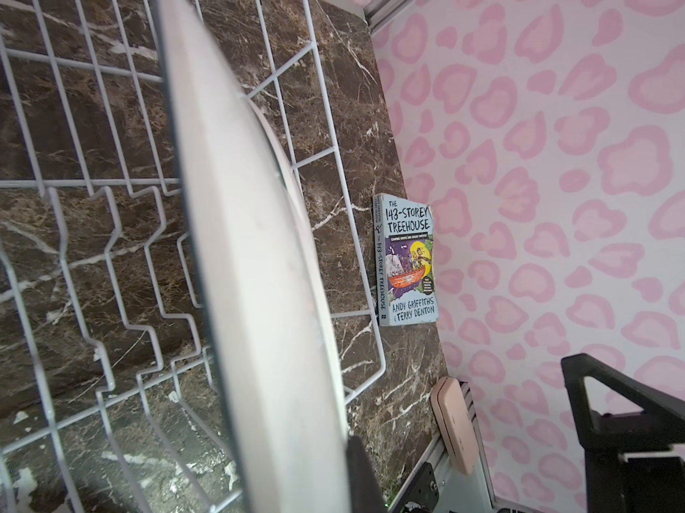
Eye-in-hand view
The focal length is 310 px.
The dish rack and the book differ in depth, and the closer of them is the dish rack.
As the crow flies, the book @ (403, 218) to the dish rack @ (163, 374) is 40.7 centimetres.
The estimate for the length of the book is 19.6 centimetres.
